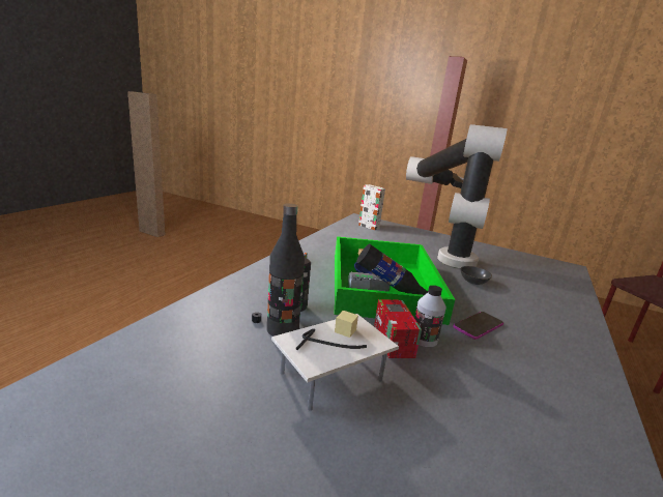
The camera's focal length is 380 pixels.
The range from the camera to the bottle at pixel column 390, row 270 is 988 millimetres.
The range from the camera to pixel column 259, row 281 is 1126 millimetres.
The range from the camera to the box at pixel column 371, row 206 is 1678 millimetres.
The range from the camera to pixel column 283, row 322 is 856 millimetres.
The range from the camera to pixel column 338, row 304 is 981 millimetres.
